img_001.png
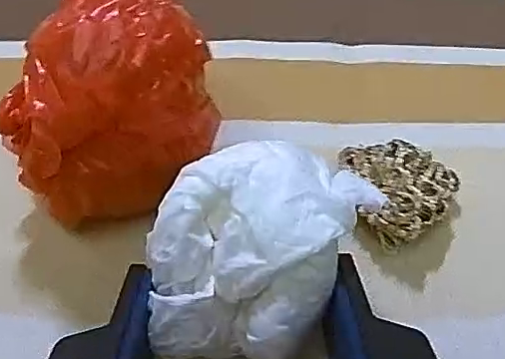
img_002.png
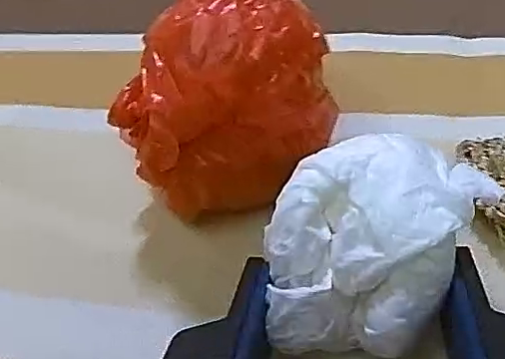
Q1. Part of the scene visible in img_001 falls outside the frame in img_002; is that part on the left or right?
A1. Right

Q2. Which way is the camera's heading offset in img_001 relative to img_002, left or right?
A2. Right

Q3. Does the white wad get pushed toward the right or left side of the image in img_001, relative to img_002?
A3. Left

